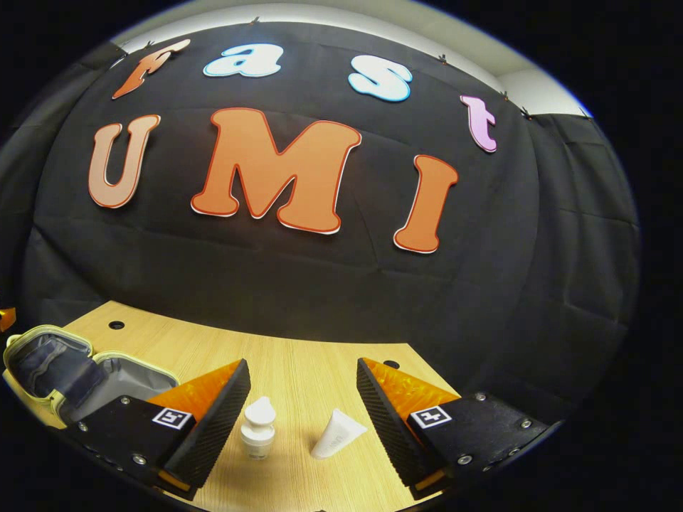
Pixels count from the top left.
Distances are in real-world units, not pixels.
1. Distance, the point at (x=319, y=276) to the point at (x=319, y=106)?
About 18.2 inches apart.
2. Of the two, the point at (x=319, y=106) and the point at (x=478, y=185), which is closest to the camera?
Looks like the point at (x=319, y=106).
3. How far away does the point at (x=319, y=276) sit from the point where this was shot?
Roughly 22.1 inches from the viewpoint.
4. Okay, how far behind the point at (x=187, y=111) does the point at (x=194, y=313) sit?
Roughly 7.1 inches.
5. Give me the depth of the point at (x=462, y=142).
20.7 inches from the camera.
